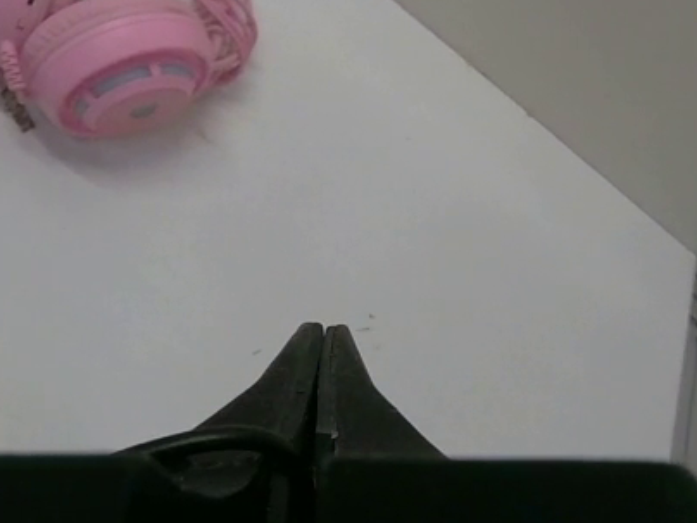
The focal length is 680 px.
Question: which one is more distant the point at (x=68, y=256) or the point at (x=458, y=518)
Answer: The point at (x=68, y=256).

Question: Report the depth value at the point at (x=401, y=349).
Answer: 0.476 metres.

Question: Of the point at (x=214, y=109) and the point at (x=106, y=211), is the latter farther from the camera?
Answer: No.

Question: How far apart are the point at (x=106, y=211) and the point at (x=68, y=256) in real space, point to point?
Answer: 0.037 metres.

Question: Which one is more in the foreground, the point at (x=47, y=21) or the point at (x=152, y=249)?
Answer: The point at (x=47, y=21).

